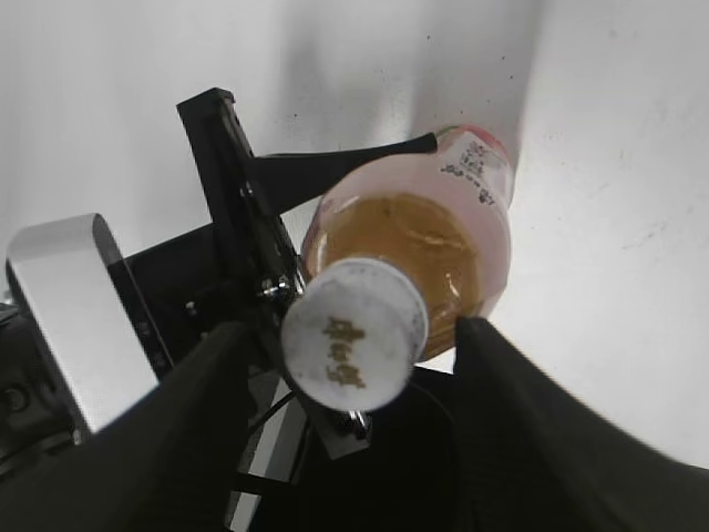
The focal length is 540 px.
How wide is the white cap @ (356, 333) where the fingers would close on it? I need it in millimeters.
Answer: around 26 mm
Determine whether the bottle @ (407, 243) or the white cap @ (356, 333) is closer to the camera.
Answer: the white cap
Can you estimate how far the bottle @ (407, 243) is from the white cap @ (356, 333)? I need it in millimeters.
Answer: around 36 mm
